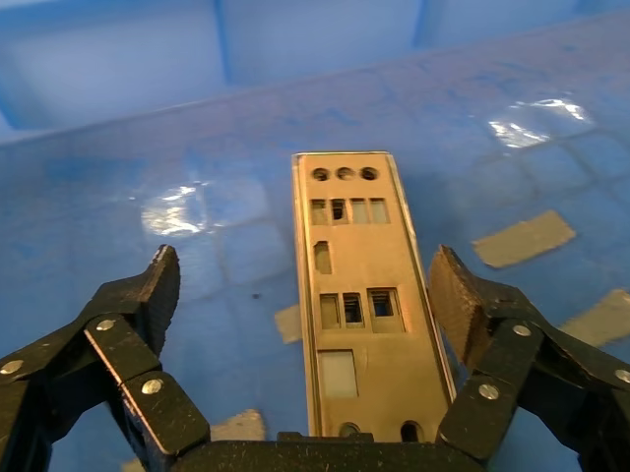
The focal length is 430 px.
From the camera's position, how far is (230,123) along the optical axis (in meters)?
0.27

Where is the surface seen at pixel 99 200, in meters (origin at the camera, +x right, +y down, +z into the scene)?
(-0.119, -0.020, 0.229)

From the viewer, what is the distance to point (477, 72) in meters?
0.30

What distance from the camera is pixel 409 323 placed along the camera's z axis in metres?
0.17

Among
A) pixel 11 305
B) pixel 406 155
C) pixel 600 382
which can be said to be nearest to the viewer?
pixel 600 382

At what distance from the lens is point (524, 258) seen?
21.3cm

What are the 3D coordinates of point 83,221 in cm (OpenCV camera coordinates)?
(-12.4, -0.8, 22.0)

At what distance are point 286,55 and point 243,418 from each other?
0.22 m

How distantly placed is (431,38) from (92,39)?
21.8 centimetres

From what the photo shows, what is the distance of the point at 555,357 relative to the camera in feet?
0.36

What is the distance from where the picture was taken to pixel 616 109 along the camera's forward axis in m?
0.28

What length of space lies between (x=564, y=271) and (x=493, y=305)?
10.6cm

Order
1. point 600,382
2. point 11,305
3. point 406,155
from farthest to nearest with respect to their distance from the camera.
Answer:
point 406,155 → point 11,305 → point 600,382

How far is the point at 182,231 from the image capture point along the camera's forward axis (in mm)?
217

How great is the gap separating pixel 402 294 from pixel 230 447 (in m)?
0.12

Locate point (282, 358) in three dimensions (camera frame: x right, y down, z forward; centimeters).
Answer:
(-1.4, 5.2, 17.9)

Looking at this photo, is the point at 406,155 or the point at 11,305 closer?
the point at 11,305

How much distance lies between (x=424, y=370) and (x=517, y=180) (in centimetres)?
13.4

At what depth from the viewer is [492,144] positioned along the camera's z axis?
259 millimetres

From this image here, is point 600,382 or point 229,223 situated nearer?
point 600,382

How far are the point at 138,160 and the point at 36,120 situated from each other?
0.07 m

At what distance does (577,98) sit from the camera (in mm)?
284
